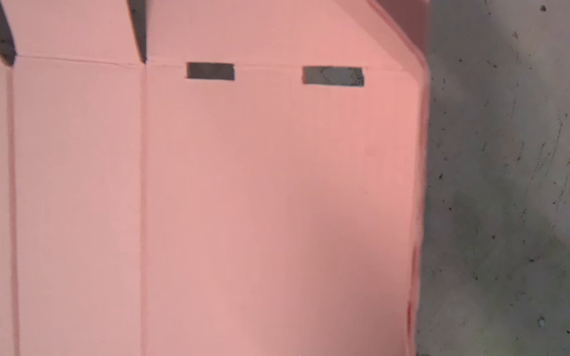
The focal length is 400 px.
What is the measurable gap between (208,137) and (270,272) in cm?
4.4

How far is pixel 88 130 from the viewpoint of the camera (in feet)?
0.509

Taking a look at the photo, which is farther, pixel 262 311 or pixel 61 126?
pixel 61 126

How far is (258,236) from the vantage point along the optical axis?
13.4cm

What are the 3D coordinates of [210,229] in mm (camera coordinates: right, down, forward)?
(-21, 15, 143)

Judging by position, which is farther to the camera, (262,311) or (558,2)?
(558,2)

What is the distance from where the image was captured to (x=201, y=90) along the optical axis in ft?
0.457

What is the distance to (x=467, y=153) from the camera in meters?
0.173

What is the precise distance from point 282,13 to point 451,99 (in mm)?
93

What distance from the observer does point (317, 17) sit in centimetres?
11.5

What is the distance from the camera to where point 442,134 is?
0.173 meters

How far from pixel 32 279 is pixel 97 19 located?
82 mm

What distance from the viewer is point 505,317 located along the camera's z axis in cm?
17.6

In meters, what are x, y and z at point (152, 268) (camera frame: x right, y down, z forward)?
(-0.041, 0.027, 0.155)

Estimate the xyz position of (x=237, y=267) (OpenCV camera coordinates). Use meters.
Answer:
(-0.013, 0.026, 0.139)

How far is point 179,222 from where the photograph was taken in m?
0.148

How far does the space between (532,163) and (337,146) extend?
117 millimetres

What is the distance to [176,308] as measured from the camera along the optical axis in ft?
0.498

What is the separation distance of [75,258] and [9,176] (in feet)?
0.104

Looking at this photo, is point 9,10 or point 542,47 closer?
point 9,10

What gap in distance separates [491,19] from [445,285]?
120 mm
